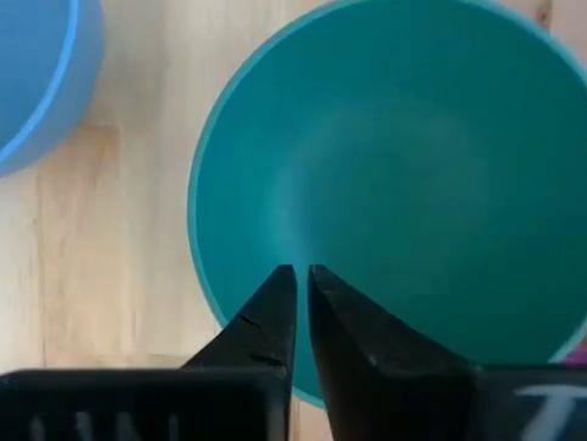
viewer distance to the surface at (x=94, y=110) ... 0.205 meters.
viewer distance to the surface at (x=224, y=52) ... 0.204 meters.
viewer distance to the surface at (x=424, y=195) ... 0.201 meters.
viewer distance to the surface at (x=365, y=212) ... 0.205 meters.
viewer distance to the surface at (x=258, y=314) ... 0.075 meters.
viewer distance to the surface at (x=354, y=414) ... 0.072 meters.
